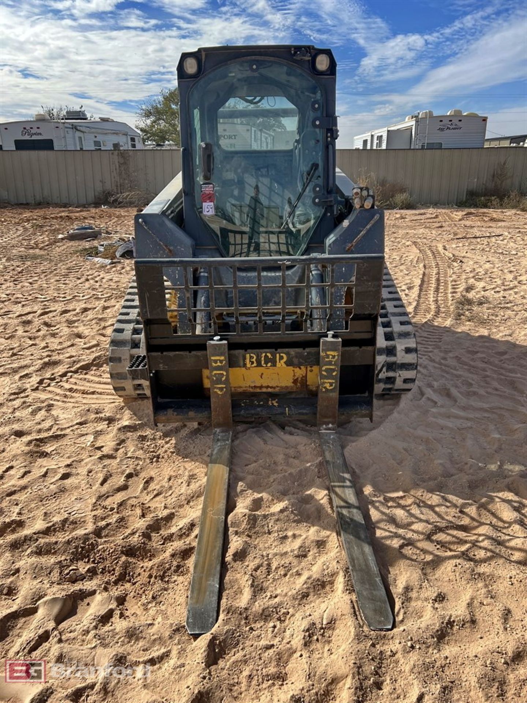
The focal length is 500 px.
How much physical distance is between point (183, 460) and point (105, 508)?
2.24 feet

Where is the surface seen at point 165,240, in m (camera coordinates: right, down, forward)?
(-0.81, -0.93, 4.14)

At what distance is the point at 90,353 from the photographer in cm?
565

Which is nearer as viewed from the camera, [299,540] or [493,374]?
[299,540]

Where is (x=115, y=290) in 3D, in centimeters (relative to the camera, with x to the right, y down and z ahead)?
(-243, -100, 817)

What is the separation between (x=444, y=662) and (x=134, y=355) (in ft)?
9.67

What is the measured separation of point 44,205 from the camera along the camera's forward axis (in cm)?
1936

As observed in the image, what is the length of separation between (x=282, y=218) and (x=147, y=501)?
2914 millimetres

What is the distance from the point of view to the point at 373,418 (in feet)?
12.9

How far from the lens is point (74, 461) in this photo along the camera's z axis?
3701 millimetres

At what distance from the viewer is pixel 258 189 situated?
477 centimetres

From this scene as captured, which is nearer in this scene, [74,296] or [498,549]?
[498,549]

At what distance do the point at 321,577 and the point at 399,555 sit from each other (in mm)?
467

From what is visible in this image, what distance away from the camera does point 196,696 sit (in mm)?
2031

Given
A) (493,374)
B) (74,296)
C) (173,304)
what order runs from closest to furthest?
(173,304) < (493,374) < (74,296)

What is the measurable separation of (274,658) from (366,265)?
7.58 feet

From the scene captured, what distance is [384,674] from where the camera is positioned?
2.10m

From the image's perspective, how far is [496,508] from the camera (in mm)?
3076

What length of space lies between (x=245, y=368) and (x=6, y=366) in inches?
125

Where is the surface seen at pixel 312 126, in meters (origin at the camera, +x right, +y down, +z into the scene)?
(0.44, -2.03, 4.50)

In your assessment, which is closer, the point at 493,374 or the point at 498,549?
the point at 498,549

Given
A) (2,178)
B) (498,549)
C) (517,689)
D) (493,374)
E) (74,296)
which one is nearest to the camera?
(517,689)

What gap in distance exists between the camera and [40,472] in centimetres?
357
